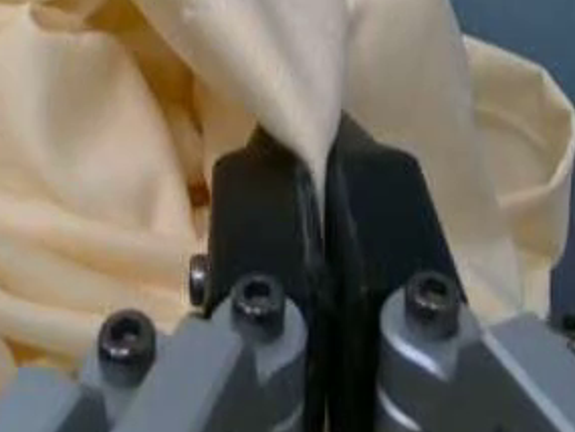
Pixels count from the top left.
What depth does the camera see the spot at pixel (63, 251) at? The spot at pixel (63, 251) sits 0.13 m from the camera.
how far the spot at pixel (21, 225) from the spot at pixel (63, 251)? The spot at pixel (63, 251) lies at a distance from the spot at pixel (21, 225) of about 0.01 m.
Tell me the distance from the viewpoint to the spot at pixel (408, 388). The camera sees the spot at pixel (408, 388) at a depth of 0.09 m.
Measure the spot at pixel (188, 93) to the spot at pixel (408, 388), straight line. The direct distance between the spot at pixel (188, 93) and the spot at pixel (408, 388) works out to 0.07 m.
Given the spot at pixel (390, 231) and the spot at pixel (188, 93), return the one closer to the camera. Between the spot at pixel (390, 231) and the spot at pixel (188, 93), the one that comes first in depth is the spot at pixel (390, 231).
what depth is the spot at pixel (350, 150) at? The depth of the spot at pixel (350, 150) is 0.12 m.
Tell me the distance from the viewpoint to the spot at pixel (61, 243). The distance from the camera to the spot at pixel (61, 243) comes out to 0.13 m.
